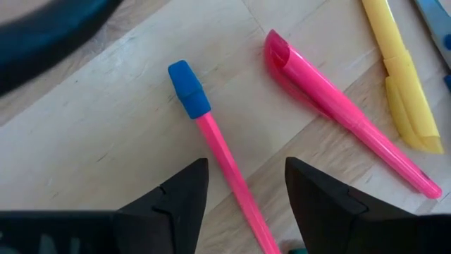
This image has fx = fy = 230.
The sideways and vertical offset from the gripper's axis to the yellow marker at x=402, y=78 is 8 cm to the right and 4 cm up.
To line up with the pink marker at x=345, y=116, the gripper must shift right.
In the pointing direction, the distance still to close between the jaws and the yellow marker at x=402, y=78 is 3 cm.
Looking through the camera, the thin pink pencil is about 11 cm away.
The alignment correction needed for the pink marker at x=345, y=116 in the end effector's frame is 5 cm to the right and 2 cm up.
